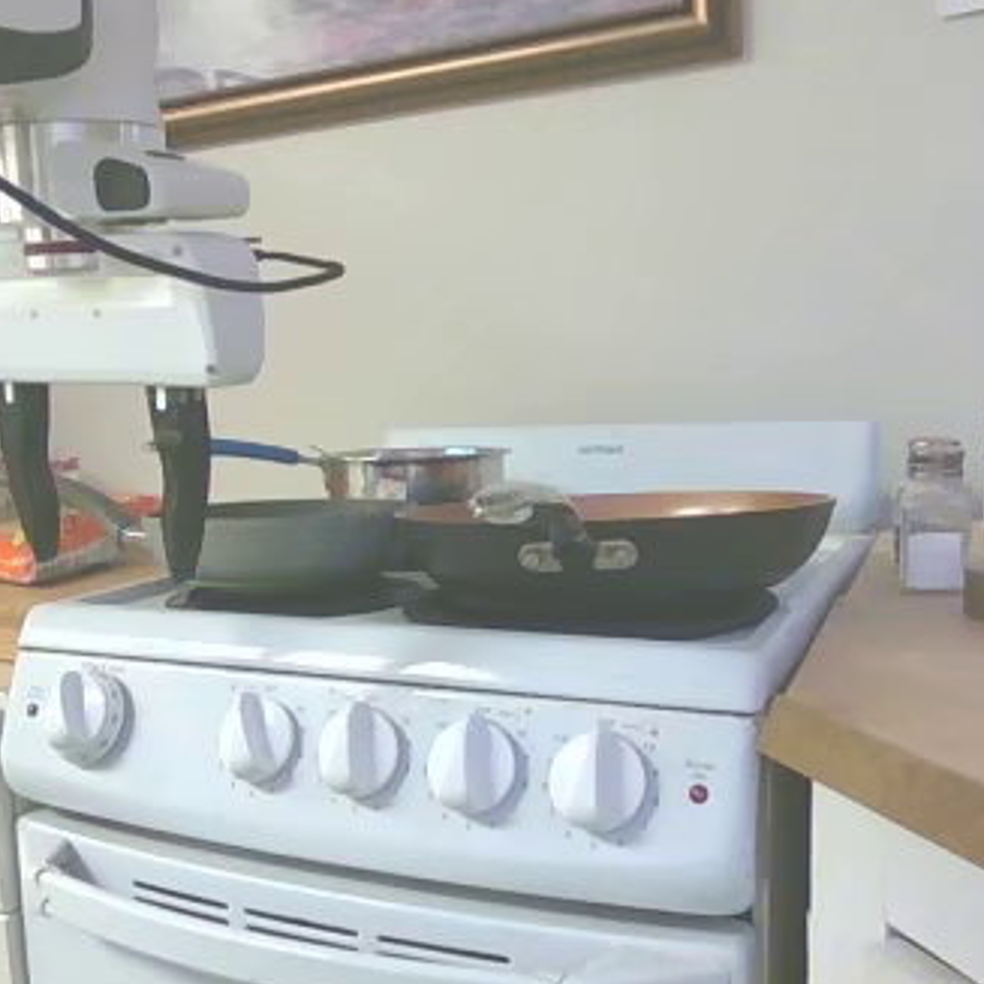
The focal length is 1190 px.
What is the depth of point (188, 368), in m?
0.561
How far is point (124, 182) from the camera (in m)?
0.544
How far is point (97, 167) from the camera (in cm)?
54.9
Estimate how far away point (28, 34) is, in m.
0.498
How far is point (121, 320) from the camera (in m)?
0.578
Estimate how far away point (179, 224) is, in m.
0.547
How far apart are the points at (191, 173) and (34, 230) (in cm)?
9.0
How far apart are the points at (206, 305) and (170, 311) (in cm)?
2.6
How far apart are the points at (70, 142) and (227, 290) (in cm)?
10.1
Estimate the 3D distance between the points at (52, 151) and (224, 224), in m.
0.085
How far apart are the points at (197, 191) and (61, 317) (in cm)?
10.5
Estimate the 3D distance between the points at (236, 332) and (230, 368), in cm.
1.7
